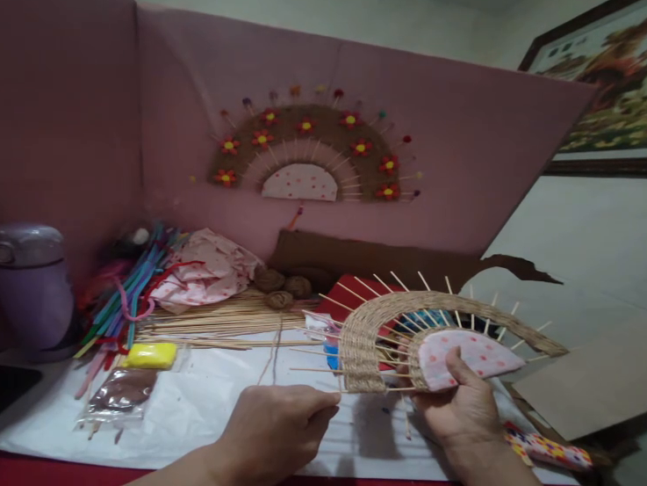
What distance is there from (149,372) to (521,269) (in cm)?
77.9

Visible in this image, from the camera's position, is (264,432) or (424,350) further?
(424,350)

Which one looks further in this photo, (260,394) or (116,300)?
(116,300)

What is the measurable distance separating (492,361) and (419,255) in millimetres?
350

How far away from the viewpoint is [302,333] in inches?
18.65

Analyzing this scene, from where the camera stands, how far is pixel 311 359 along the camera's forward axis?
407 millimetres

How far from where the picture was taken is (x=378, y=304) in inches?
16.05

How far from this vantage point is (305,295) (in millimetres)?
585

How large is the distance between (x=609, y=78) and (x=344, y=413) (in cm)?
209.1

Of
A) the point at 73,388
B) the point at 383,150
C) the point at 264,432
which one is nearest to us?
the point at 264,432

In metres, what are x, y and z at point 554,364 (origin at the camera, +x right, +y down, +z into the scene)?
(1.000, 0.714, 1.285)

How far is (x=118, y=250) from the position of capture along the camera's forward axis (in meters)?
0.46

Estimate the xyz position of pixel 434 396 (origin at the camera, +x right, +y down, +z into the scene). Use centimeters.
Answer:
(13.1, 24.5, 32.3)

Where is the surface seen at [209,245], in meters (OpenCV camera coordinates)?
(-0.245, 0.008, 0.559)

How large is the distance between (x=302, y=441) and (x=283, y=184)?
516mm

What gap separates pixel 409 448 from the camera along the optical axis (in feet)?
0.96

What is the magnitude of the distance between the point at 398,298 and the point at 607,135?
5.423 ft

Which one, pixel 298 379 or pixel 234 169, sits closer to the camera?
pixel 298 379

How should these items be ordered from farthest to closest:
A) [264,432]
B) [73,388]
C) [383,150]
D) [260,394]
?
[383,150], [73,388], [260,394], [264,432]

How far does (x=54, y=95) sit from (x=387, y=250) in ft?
2.27

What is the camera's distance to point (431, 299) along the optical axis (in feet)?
1.46

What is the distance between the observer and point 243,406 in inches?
8.32

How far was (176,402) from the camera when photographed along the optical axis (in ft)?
0.89
